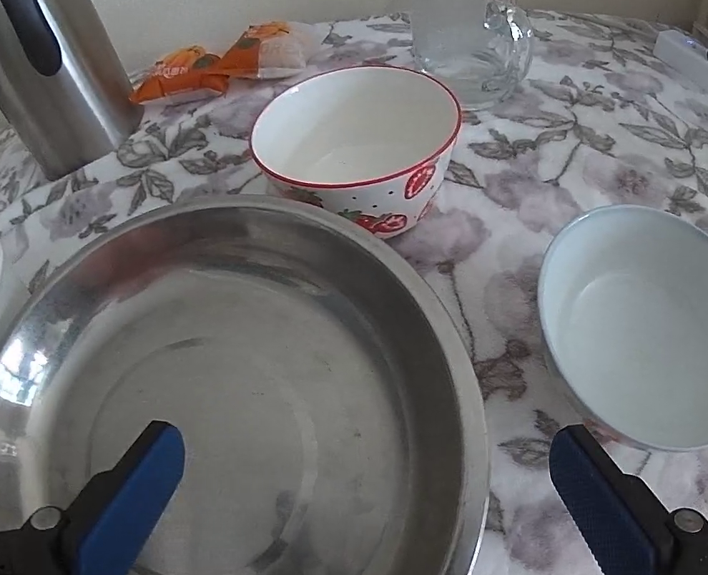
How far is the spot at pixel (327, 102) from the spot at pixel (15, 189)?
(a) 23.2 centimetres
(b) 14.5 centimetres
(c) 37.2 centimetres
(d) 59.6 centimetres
c

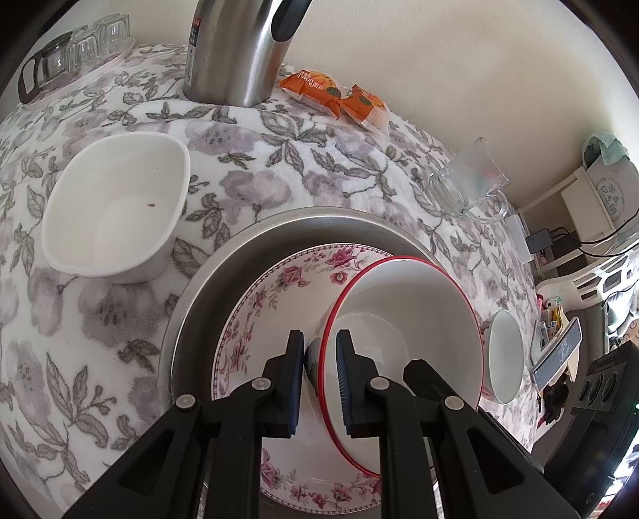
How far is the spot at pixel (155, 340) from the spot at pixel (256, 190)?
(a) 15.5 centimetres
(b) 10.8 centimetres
a

